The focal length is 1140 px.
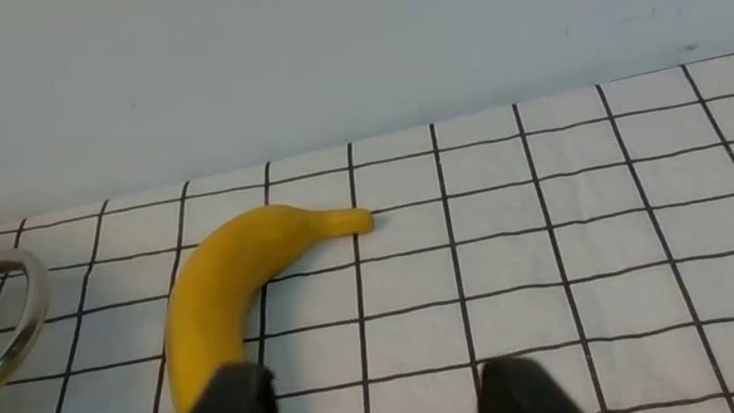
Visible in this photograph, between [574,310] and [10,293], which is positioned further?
[10,293]

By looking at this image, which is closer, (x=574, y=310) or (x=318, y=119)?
(x=574, y=310)

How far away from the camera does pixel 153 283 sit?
23.05 inches

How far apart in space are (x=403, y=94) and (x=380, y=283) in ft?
0.44

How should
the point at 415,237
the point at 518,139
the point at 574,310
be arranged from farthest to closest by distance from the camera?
the point at 518,139, the point at 415,237, the point at 574,310

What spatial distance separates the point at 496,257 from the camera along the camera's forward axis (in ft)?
1.78

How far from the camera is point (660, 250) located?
523 mm

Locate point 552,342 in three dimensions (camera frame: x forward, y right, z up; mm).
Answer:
(493, 79, -58)

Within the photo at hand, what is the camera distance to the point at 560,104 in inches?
24.78

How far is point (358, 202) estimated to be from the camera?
600 millimetres

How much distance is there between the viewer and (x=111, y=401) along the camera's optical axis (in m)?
0.53

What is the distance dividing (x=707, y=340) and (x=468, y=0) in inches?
8.91

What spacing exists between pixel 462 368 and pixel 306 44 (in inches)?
8.34

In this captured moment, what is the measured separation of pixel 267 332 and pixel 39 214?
0.648 feet

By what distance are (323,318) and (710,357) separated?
17.3 cm

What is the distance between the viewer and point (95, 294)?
58.8cm

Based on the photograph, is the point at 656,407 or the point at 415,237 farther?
the point at 415,237

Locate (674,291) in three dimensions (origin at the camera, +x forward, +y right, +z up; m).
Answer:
(0.501, 0.133, -0.037)

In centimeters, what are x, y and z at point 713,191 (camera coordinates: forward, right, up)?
(54.7, 16.4, 0.7)

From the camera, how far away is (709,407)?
0.45 m

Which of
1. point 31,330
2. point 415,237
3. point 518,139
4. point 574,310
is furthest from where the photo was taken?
point 518,139

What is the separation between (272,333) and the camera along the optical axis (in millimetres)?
537

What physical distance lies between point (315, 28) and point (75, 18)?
12.7 cm
